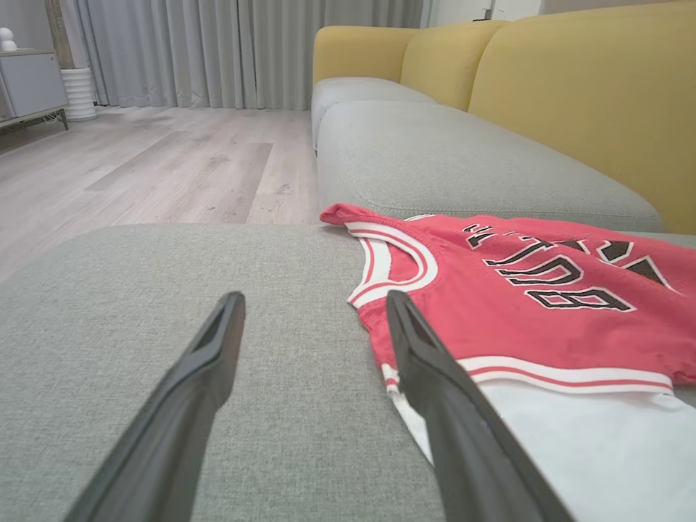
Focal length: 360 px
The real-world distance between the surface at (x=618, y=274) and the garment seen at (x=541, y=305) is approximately 6.9 cm.
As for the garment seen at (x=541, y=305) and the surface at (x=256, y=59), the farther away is the surface at (x=256, y=59).
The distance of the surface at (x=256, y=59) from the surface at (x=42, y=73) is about 168.2 cm.
